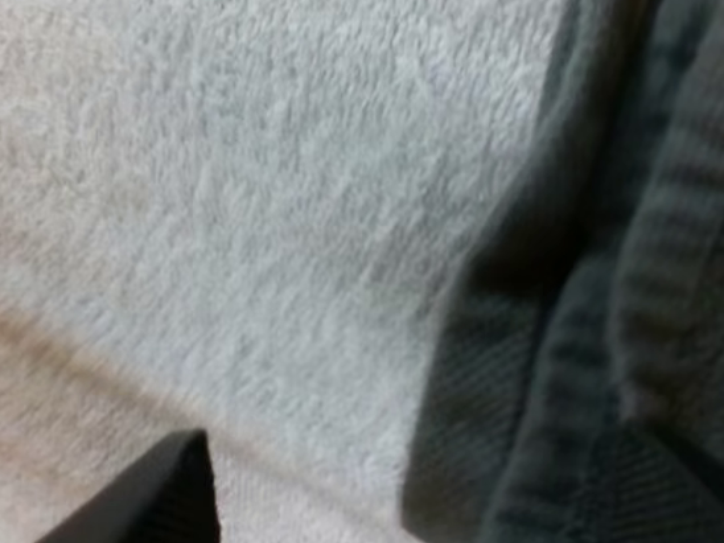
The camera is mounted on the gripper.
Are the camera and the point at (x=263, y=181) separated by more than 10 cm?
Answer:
Yes
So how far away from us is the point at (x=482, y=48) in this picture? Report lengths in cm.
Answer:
16.6 cm
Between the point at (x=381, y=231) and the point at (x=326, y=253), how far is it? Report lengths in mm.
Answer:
16 mm
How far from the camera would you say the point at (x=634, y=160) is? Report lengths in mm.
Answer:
125 mm
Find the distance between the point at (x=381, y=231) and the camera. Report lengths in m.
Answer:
0.184 m
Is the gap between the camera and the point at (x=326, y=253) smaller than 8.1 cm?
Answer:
No
